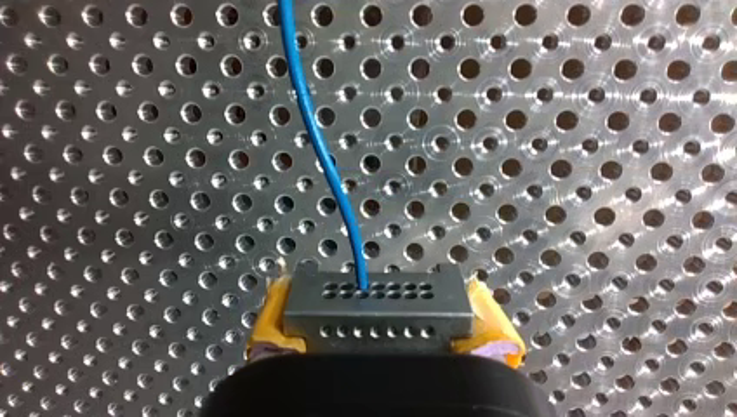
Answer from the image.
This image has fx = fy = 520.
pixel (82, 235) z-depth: 260 mm.
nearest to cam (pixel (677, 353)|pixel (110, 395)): Pixel (677, 353).
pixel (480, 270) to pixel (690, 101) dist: 109 mm.
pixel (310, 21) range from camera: 215 mm.
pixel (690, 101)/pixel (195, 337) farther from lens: Pixel (195, 337).
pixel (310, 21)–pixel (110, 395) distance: 223 mm.
